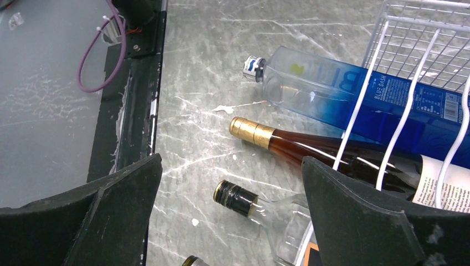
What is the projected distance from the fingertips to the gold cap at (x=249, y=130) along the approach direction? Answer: About 12.7 cm
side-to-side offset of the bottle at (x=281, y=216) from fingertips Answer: 4.8 cm right
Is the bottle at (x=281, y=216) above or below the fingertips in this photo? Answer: Below
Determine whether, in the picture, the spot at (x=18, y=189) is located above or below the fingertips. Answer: Below
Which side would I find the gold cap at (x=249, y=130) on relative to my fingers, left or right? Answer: Right
